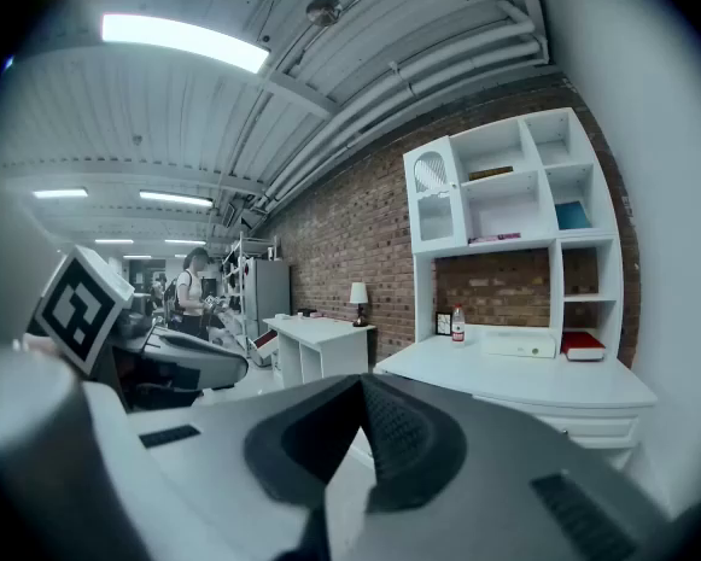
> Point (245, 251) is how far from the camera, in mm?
Close to 2745 mm.
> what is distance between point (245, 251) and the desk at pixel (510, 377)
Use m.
roughly 3.317 m
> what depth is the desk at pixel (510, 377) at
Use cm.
The desk at pixel (510, 377) sits about 45.9 cm away.
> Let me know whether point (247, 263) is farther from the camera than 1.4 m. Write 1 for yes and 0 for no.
1
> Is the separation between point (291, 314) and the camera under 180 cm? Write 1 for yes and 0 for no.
0
